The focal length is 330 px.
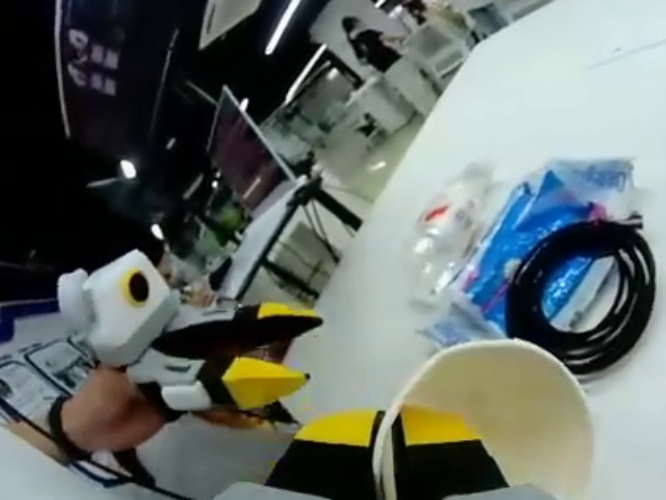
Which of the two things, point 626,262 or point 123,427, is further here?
point 123,427

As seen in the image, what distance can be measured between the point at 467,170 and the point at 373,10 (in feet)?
17.046

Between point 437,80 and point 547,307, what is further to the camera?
point 437,80

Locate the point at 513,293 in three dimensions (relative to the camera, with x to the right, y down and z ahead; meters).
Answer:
(0.127, 0.032, 0.210)

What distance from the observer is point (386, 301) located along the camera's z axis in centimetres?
41.3

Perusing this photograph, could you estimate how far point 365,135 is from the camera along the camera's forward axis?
4.578 meters

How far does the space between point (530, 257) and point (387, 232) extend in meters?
0.337

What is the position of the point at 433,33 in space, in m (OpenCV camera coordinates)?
(0.819, -1.929, 2.387)

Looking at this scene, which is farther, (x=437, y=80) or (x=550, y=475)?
(x=437, y=80)

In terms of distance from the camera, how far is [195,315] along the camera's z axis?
0.834 ft

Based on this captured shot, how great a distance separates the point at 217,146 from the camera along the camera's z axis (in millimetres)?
771

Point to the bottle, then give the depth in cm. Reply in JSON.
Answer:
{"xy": [447, 218], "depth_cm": 31.5}

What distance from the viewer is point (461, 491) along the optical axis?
0.053 metres

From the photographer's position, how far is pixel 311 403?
408 millimetres

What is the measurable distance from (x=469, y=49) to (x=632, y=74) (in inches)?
108.81

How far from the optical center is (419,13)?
2.358 m

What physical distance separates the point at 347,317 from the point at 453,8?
10.111 feet

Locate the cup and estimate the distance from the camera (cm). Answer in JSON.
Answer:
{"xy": [511, 428], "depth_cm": 10.0}

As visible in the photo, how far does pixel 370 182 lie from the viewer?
355.3cm
